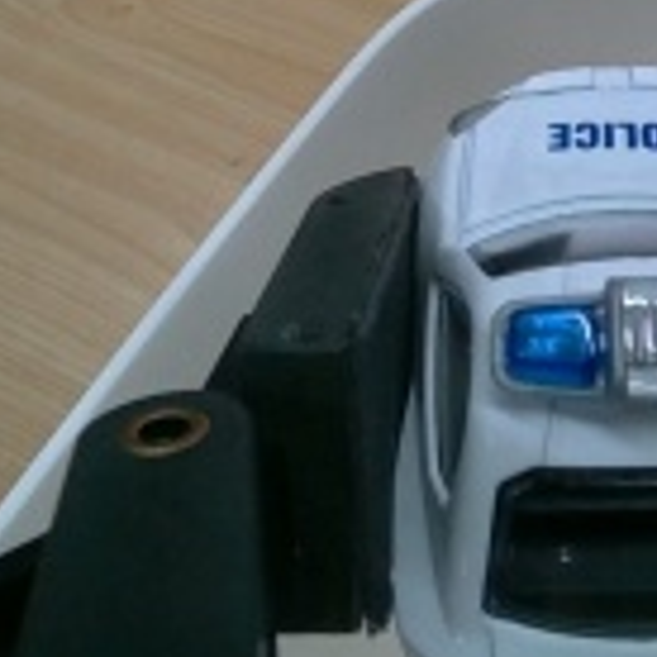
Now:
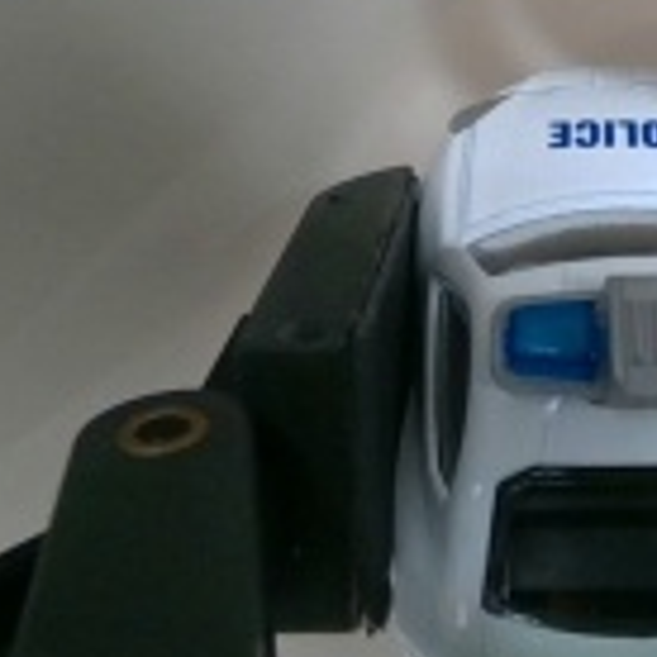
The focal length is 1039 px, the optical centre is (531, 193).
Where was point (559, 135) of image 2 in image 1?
on the gripper
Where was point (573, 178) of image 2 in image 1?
moved
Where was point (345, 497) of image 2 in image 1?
on the gripper
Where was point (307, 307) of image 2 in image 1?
on the gripper
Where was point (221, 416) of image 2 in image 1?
on the gripper
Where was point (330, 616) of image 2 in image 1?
on the gripper
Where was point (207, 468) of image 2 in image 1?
on the gripper
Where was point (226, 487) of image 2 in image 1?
on the gripper
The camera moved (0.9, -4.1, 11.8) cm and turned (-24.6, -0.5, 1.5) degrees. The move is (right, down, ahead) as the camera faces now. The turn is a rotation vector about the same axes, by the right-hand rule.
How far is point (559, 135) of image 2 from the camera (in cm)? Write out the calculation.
In image 1: it moves with the camera, so can't triangulate
Estimated depth ~ 8.3 cm
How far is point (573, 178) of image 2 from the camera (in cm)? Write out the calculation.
In image 1: it moved, so can't triangulate
Estimated depth ~ 8.0 cm
